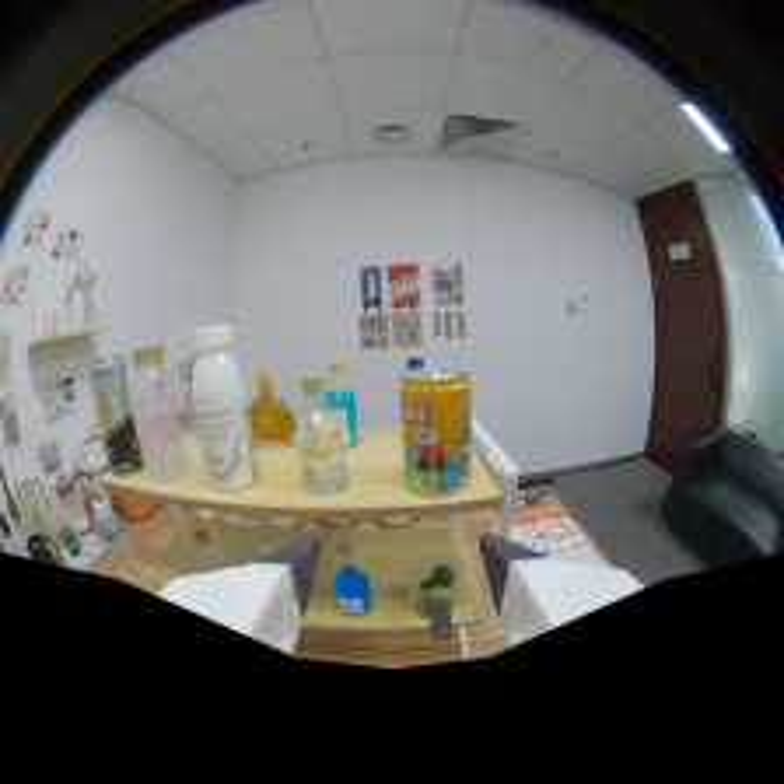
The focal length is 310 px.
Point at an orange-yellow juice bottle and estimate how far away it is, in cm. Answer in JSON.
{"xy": [435, 428], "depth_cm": 21.7}
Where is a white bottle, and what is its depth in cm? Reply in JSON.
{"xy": [218, 411], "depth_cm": 22.8}
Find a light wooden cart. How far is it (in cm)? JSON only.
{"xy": [376, 495], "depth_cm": 24.0}
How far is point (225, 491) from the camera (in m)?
0.24
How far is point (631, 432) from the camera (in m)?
2.14
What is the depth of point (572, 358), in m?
2.01
